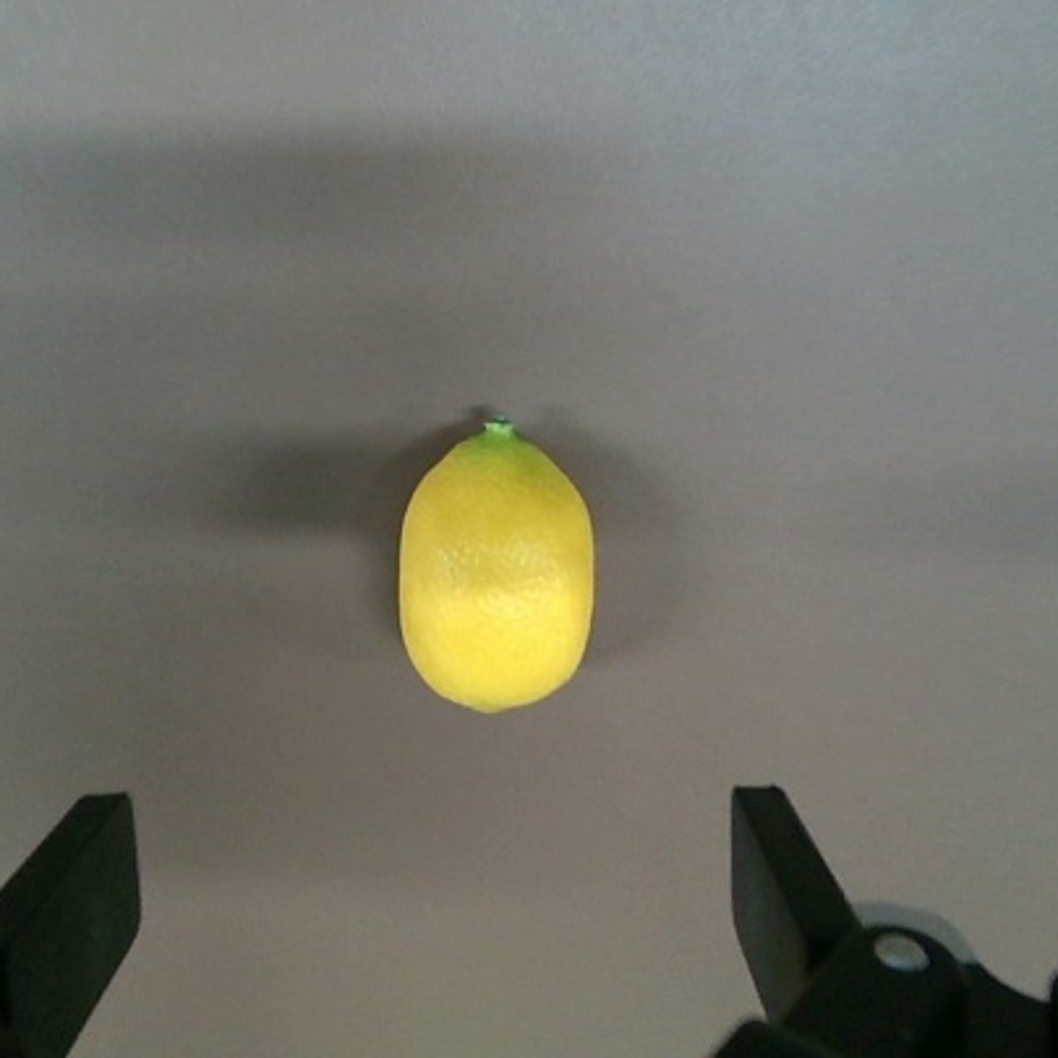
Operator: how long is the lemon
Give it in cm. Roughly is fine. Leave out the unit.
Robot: 9
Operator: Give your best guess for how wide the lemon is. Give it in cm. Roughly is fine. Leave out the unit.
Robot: 6
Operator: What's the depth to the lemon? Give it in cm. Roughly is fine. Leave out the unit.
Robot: 29
